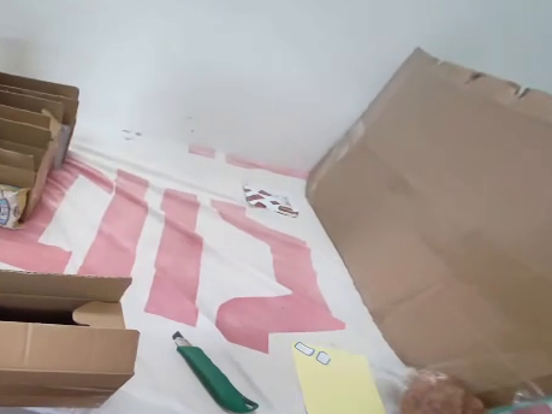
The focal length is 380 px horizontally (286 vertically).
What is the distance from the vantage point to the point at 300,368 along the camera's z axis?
1.961 feet

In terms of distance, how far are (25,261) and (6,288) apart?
260 mm

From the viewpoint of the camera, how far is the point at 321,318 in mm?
730

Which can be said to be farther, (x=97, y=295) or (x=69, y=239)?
(x=69, y=239)

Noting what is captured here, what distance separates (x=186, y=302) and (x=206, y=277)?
98 mm

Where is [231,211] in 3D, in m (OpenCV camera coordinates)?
(-0.089, 0.007, 0.963)

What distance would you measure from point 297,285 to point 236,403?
14.21 inches

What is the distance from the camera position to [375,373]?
66.1cm

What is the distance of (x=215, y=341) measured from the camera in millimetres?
556

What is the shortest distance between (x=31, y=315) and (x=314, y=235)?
76.1cm

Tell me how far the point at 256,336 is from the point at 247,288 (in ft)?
0.419

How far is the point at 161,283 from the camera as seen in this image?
624 millimetres

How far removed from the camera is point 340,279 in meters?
0.893

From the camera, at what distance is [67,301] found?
33.2 cm

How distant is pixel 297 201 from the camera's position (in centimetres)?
115.8

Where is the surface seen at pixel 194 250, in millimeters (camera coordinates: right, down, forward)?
(-134, 101, 750)

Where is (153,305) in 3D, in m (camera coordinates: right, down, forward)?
(-0.165, 0.195, 0.571)

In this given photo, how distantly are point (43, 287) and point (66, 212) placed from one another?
426 millimetres

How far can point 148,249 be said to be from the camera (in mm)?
694
